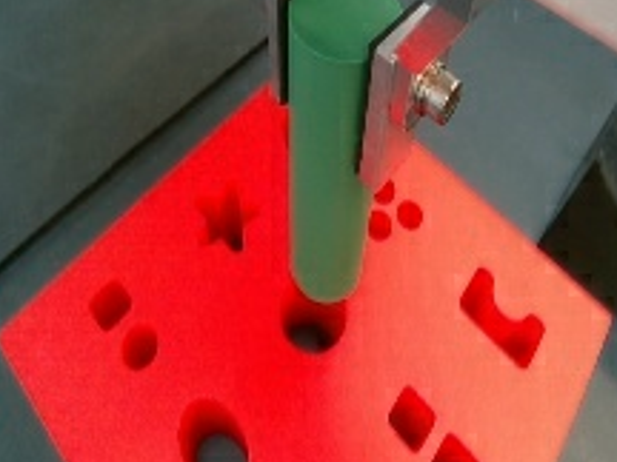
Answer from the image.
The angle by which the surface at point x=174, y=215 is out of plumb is 89°.
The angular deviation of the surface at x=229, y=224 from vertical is 16°.
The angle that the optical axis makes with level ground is 59°.
